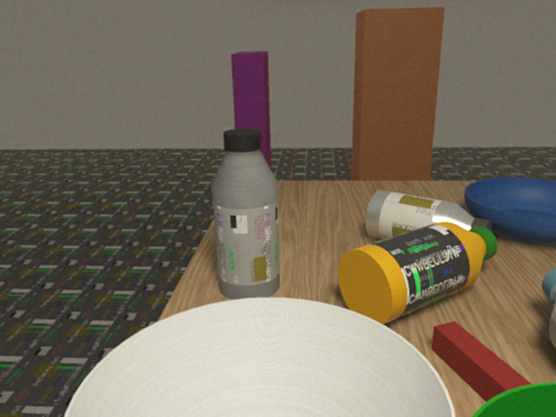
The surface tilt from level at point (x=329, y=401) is 55 deg.
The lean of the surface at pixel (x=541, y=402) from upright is 0 deg.
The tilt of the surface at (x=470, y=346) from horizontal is 0 deg.
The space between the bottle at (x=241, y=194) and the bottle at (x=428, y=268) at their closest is 0.05 metres.
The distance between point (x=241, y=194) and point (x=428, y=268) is 0.15 metres.
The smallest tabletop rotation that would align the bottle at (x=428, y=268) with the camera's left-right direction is 33 deg.
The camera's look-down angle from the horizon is 20 deg.
